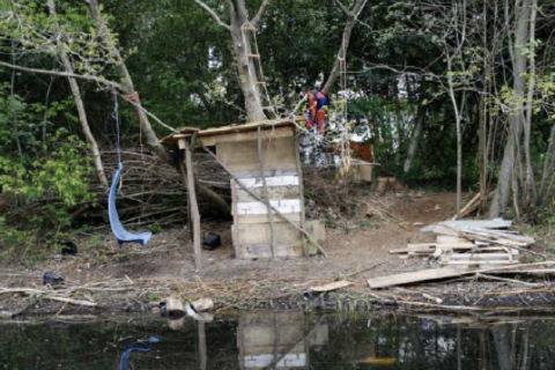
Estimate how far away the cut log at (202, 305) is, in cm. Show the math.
Edges: (191, 304), (213, 301)
Real size ≈ 28.9 cm
Size in pixels = √((213 - 191)² + (304 - 301)²) = 22 px
Focal length ≈ 610 px
Distance from the camera = focal length · real size / size in pixels = 610 · 28.9 / 22 = 801.3 cm
